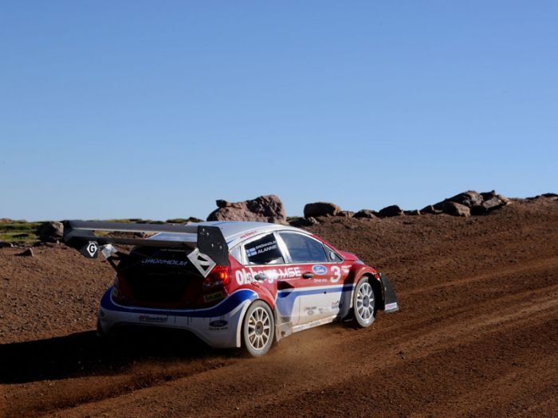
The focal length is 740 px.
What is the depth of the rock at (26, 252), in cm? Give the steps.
Edges: (16, 255), (33, 255)
Actual size ≈ 37.9 cm
Size in the image = 33 − 16 = 17 px
Depth = focal length × actual size ÷ size in the image = 740 × 37.9 ÷ 17 = 1649.8 cm
